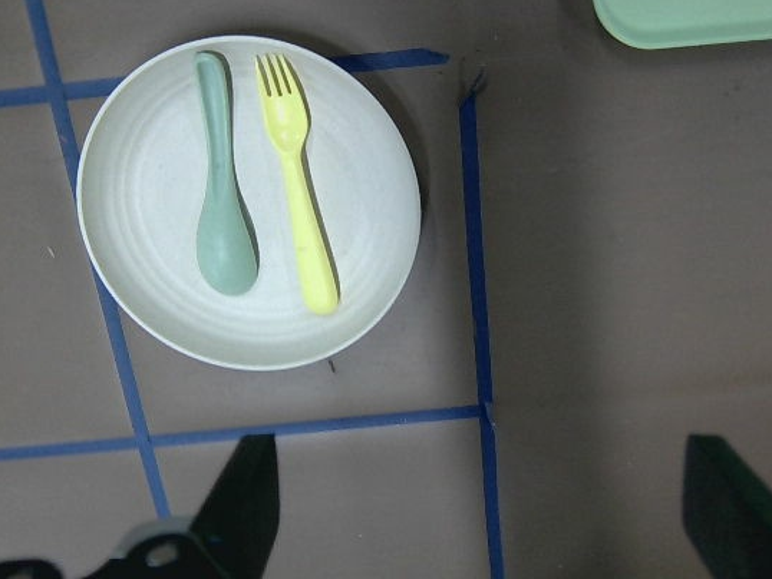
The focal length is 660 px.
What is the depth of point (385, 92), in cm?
35.9
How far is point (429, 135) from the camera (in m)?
0.37
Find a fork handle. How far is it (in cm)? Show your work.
Location: (313, 262)
Endpoints: (292, 154), (324, 312)
Apparent size = sqrt((324 - 292)^2 + (312 - 154)^2) = 161 px
True size ≈ 9.4 cm
Depth = focal length * true size / apparent size = 660 * 9.4 / 161 = 38.5 cm
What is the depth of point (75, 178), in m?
0.36
